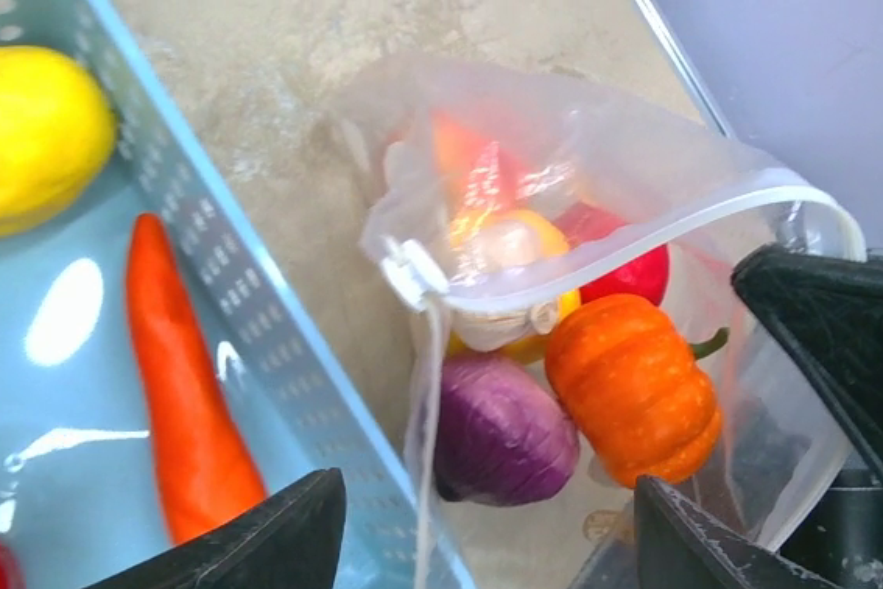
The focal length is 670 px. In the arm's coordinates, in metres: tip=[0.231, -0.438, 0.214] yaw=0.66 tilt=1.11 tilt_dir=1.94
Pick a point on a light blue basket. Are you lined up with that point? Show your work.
Light blue basket: at (19, 418)
Spot straight below the gripper: (288, 495)
Gap right in the picture: about -0.107 m
Gap up in the picture: about 0.029 m
Picture right, in the arm's axes = (cos(yaw), sin(yaw)) = (cos(0.66), sin(0.66)) = (0.790, 0.613)
Picture up, in the arm's axes = (-sin(yaw), cos(yaw)) = (-0.613, 0.790)
Move = gap right * picture right + gap up * picture up = -0.107 * (0.790, 0.613) + 0.029 * (-0.613, 0.790) = (-0.102, -0.043) m
Goal = tip + move = (0.231, -0.438) + (-0.102, -0.043) = (0.129, -0.481) m
Distance to move = sqrt((-0.102)^2 + (-0.043)^2) = 0.111 m
Lined up (within 0.02 m)? 0.111 >= 0.02, so no
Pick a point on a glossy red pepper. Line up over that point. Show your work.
Glossy red pepper: at (587, 223)
Spot straight below the gripper: (288, 495)
Gap right in the picture: about 0.030 m
Gap up in the picture: about 0.070 m
Picture right, in the arm's axes = (cos(yaw), sin(yaw)) = (cos(0.66), sin(0.66)) = (0.790, 0.613)
Picture up, in the arm's axes = (-sin(yaw), cos(yaw)) = (-0.613, 0.790)
Move = gap right * picture right + gap up * picture up = 0.030 * (0.790, 0.613) + 0.070 * (-0.613, 0.790) = (-0.019, 0.074) m
Goal = tip + move = (0.231, -0.438) + (-0.019, 0.074) = (0.212, -0.364) m
Distance to move = sqrt((-0.019)^2 + 0.074^2) = 0.076 m
Lined up to begin with (within 0.02 m)? 0.076 >= 0.02, so no
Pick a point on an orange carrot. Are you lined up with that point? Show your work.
Orange carrot: at (207, 477)
Spot straight below the gripper: (288, 495)
Gap right in the picture: about -0.041 m
Gap up in the picture: about 0.006 m
Picture right, in the arm's axes = (cos(yaw), sin(yaw)) = (cos(0.66), sin(0.66)) = (0.790, 0.613)
Picture up, in the arm's axes = (-sin(yaw), cos(yaw)) = (-0.613, 0.790)
Move = gap right * picture right + gap up * picture up = -0.041 * (0.790, 0.613) + 0.006 * (-0.613, 0.790) = (-0.036, -0.020) m
Goal = tip + move = (0.231, -0.438) + (-0.036, -0.020) = (0.195, -0.458) m
Distance to move = sqrt((-0.036)^2 + (-0.020)^2) = 0.041 m
Lined up (within 0.02 m)? 0.041 >= 0.02, so no
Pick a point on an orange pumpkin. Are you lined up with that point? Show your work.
Orange pumpkin: at (634, 388)
Spot straight below the gripper: (288, 495)
Gap right in the picture: about 0.097 m
Gap up in the picture: about 0.041 m
Picture right, in the arm's axes = (cos(yaw), sin(yaw)) = (cos(0.66), sin(0.66)) = (0.790, 0.613)
Picture up, in the arm's axes = (-sin(yaw), cos(yaw)) = (-0.613, 0.790)
Move = gap right * picture right + gap up * picture up = 0.097 * (0.790, 0.613) + 0.041 * (-0.613, 0.790) = (0.051, 0.092) m
Goal = tip + move = (0.231, -0.438) + (0.051, 0.092) = (0.282, -0.346) m
Distance to move = sqrt(0.051^2 + 0.092^2) = 0.105 m
Lined up (within 0.02 m)? 0.105 >= 0.02, so no
